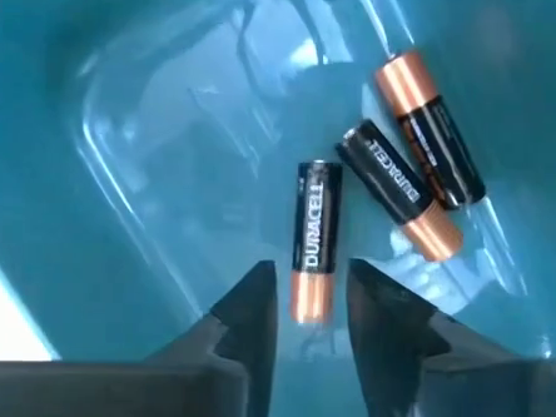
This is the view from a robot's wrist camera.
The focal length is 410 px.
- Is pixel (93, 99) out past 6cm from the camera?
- yes
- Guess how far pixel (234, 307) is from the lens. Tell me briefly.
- I'd estimate 7.7cm.
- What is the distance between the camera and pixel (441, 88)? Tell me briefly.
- I'd estimate 11.8cm.
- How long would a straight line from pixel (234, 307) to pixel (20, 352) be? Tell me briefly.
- The distance is about 14.3cm.
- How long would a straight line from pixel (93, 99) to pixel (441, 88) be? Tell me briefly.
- Looks like 11.1cm.
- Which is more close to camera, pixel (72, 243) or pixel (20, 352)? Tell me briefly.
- It looks like pixel (72, 243) is nearer.
